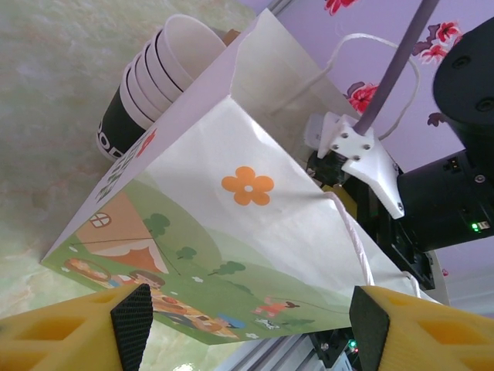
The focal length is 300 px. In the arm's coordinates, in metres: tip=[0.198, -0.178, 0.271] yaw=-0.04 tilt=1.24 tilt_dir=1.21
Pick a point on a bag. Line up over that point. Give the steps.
Bag: at (206, 214)
Spot straight below the gripper: (41, 346)
Offset right in the picture: about 0.018 m
Offset up in the picture: about 0.053 m
Picture right, in the arm's axes = (cos(yaw), sin(yaw)) = (cos(-0.04), sin(-0.04)) = (0.999, -0.040)
Picture up, in the arm's axes = (-sin(yaw), cos(yaw)) = (0.040, 0.999)
Move = offset right * picture right + offset up * picture up = 0.018 * (0.999, -0.040) + 0.053 * (0.040, 0.999) = (0.020, 0.052) m
Target = tip + move = (0.198, -0.178) + (0.020, 0.052) = (0.218, -0.126) m
Distance to move = sqrt(0.020^2 + 0.052^2) = 0.056 m
Lined up to begin with (within 0.02 m)? 0.056 >= 0.02, so no
